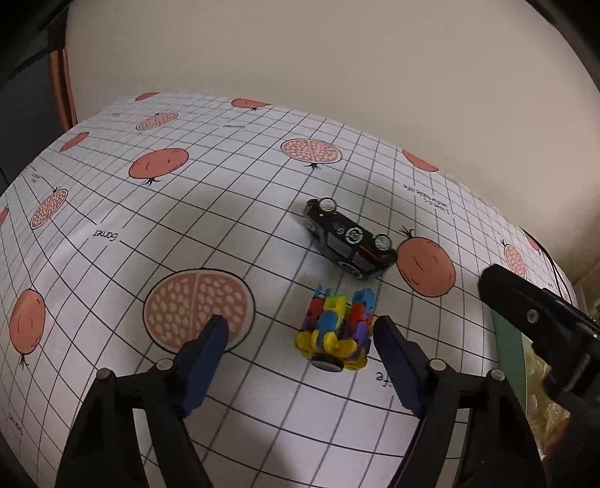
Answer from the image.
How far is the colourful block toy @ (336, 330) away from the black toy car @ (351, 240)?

Best guess: 6.0 centimetres.

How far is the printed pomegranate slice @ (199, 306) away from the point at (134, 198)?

Best guess: 13.1 centimetres.

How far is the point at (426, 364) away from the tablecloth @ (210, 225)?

Best guess: 16.4 centimetres.

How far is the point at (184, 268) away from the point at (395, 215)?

Best guess: 19.1 centimetres.

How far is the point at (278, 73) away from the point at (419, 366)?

Best guess: 43.6 centimetres.

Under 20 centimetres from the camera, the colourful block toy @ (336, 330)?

yes

